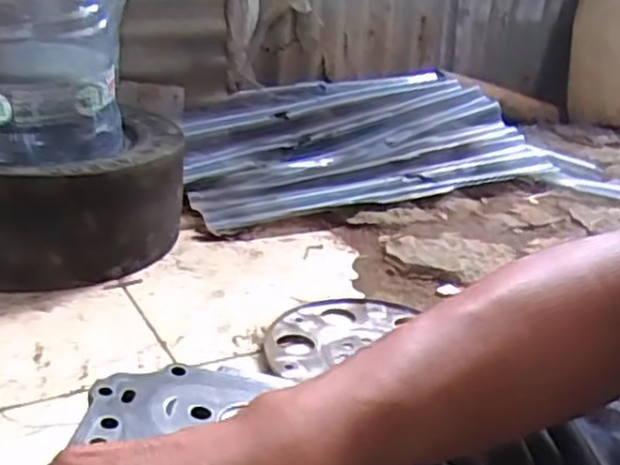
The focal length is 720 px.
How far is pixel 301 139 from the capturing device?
155.1 centimetres

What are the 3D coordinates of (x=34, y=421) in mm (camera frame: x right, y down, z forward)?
(-281, 192, 728)

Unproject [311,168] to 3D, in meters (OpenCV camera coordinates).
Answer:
(0.004, -0.132, 1.476)

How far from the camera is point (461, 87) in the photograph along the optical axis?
1774 mm

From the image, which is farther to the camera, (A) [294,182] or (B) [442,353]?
(A) [294,182]

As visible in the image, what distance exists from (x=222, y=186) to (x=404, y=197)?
35.3 centimetres

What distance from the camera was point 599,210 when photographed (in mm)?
1489

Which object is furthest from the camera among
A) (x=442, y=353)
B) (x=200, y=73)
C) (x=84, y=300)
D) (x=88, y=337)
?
(x=200, y=73)

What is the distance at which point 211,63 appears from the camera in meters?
1.47

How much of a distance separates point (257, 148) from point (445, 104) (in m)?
0.51

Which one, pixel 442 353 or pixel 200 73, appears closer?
pixel 442 353

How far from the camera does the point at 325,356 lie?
0.90 m

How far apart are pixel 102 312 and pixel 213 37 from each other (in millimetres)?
726

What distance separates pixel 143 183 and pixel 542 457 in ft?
2.38

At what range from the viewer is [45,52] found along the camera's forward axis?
1009 millimetres

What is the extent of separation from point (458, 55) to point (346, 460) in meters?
1.94

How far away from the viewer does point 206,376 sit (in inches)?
22.36

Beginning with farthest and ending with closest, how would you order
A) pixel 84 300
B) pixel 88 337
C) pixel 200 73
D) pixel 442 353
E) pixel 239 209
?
pixel 200 73 → pixel 239 209 → pixel 84 300 → pixel 88 337 → pixel 442 353

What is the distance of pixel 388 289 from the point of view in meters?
1.11

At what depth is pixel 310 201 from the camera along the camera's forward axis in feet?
4.45

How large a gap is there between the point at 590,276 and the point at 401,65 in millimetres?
1749

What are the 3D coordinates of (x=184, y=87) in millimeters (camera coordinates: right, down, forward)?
(-253, -292, 1448)

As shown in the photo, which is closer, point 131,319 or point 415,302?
point 131,319
